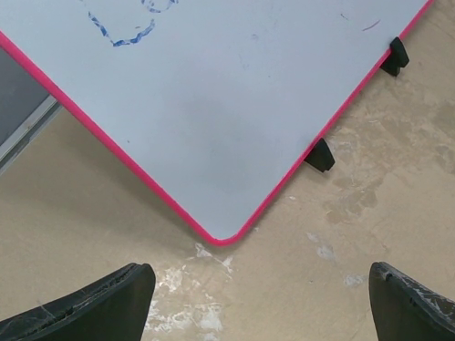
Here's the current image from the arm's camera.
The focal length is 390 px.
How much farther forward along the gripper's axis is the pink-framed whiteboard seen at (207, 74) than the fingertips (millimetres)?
184 mm
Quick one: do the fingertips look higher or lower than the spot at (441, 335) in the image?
higher
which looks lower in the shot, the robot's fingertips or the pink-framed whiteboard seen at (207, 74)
the robot's fingertips
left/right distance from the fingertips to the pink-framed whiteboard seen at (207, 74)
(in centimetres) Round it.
left: 5 cm
